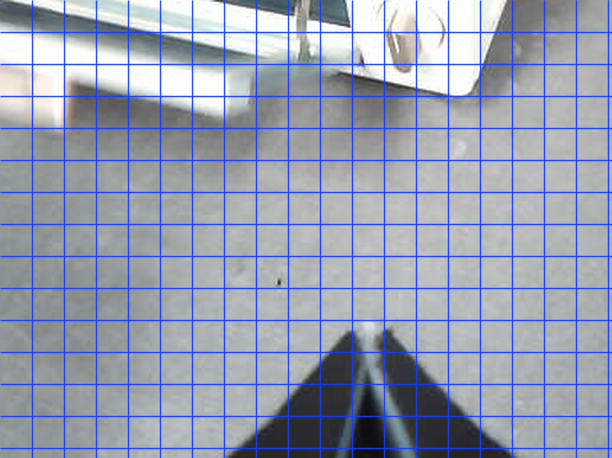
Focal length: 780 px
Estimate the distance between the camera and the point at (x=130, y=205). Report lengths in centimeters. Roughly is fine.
47
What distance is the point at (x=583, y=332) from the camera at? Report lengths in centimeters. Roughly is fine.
38
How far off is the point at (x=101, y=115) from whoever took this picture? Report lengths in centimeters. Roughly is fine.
51
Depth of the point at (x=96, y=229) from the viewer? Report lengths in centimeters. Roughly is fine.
46
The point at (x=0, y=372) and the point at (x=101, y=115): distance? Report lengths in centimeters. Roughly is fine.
17
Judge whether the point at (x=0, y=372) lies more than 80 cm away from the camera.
no
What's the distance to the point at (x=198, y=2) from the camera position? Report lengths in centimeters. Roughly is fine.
46
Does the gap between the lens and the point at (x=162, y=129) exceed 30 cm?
yes
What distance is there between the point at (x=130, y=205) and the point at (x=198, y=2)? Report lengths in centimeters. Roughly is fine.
13
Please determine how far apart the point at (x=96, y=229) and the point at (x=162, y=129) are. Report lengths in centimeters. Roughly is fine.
8
